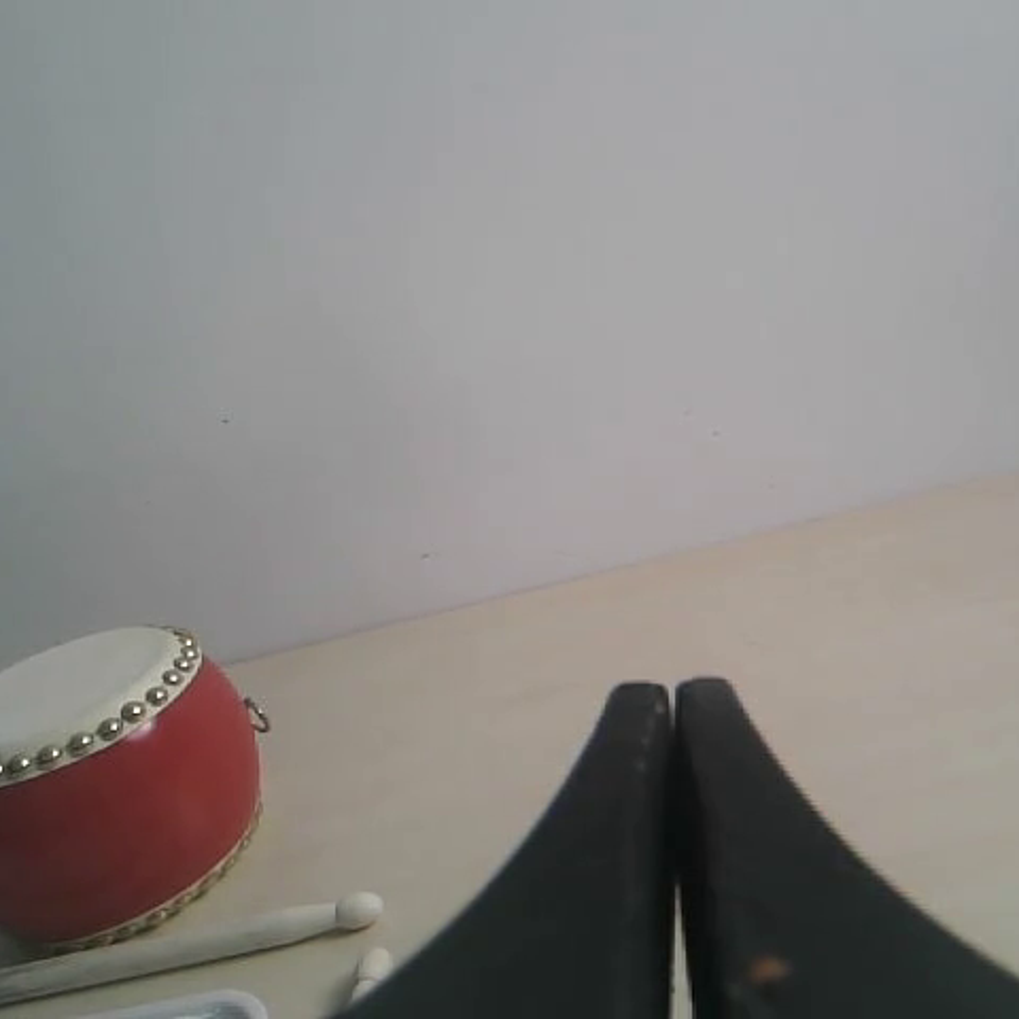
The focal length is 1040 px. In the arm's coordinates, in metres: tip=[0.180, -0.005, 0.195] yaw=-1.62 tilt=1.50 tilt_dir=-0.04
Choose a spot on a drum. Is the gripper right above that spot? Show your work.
Drum: at (113, 816)
Going straight down, the gripper lands: below the picture
Offset right in the picture ≈ -0.265 m
Offset up in the picture ≈ 0.254 m
Picture right, in the arm's axes = (cos(yaw), sin(yaw)) = (cos(-1.62), sin(-1.62)) = (-0.049, -0.999)
Picture up, in the arm's axes = (-sin(yaw), cos(yaw)) = (0.999, -0.049)
Move = offset right × picture right + offset up × picture up = -0.265 × (-0.049, -0.999) + 0.254 × (0.999, -0.049) = (0.267, 0.252) m
Goal = tip + move = (0.180, -0.005) + (0.267, 0.252) = (0.447, 0.247) m
Distance to move = √(0.267² + 0.252²) = 0.367 m
Lined up (within 0.02 m)? 0.367 ≥ 0.02, so no
